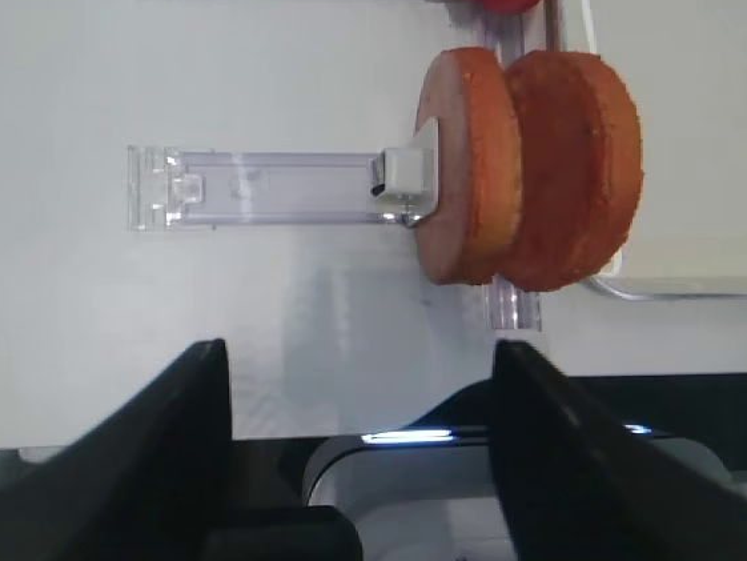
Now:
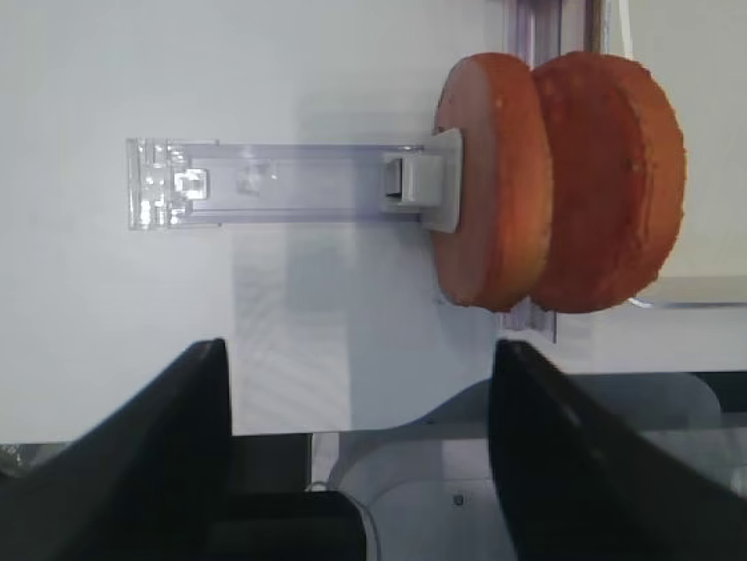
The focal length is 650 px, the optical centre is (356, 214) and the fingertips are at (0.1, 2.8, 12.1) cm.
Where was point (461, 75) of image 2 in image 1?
[435, 71]
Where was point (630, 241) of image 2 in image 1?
[597, 199]
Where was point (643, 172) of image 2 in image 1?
[602, 134]
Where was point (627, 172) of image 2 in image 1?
[588, 137]
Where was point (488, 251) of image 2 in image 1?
[464, 214]
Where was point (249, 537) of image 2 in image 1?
[244, 547]
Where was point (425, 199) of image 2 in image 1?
[407, 186]
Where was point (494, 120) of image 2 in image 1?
[464, 94]
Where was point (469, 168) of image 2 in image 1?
[445, 150]
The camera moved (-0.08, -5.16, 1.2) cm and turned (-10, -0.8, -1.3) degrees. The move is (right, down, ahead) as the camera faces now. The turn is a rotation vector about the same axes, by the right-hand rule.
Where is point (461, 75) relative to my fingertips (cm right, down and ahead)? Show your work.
Same point in image 1: (435, 71)
Lens distortion: small
Corrected for the turn = (435, 71) rotated by (10, 0.8, 1.3) degrees = (454, -52)
Shift in y = -52 − 75 = -127 px
Pixels from centre = -52 − 214 = -266 px
Depth = (focal length × move down − pixels from centre × move ahead) / shift = (650 × (-5.16) − (-266) × 1.2) / (-127) = (-3354 − (-319.2)) / (-127) = -3034.8 / (-127) = 23.9 cm
Right of the camera = (x − centre x) × depth / focal length = (461 − 356) × 23.9 / 650 = 3.9 cm
Down from the camera = (y − centre y) × depth / focal length = (75 − 214) × 23.9 / 650 = -5.1 cm
From the fingertips = (right, down, depth) − fingertips = (3.9, -5.1, 23.9) − (0.1, 2.8, 12.1) = (3.8, -7.9, 11.8) cm
Would closing now pinch that exact spot? no
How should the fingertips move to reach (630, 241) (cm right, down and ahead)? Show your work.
Same point in image 1: (597, 199)
Lens distortion: small
Corrected for the turn = (597, 199) rotated by (10, 0.8, 1.3) degrees = (614, 89)
Shift in y = 89 − 241 = -152 px
Pixels from centre = 89 − 214 = -125 px
Depth = (focal length × move down − pixels from centre × move ahead) / shift = (650 × (-5.16) − (-125) × 1.2) / (-152) = (-3354 − (-150)) / (-152) = -3204 / (-152) = 21.1 cm
Right of the camera = (x − centre x) × depth / focal length = (630 − 356) × 21.1 / 650 = 8.9 cm
Down from the camera = (y − centre y) × depth / focal length = (241 − 214) × 21.1 / 650 = 0.9 cm
From the fingertips = (right, down, depth) − fingertips = (8.9, 0.9, 21.1) − (0.1, 2.8, 12.1) = (8.8, -1.9, 9.0) cm
Would closing now pinch that exact spot? no
